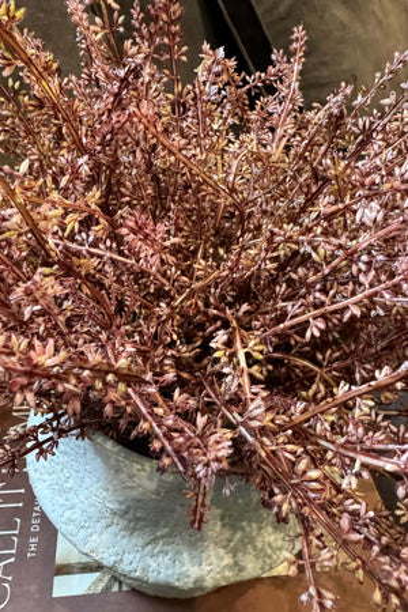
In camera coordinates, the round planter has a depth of 62cm.
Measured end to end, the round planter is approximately 20cm.
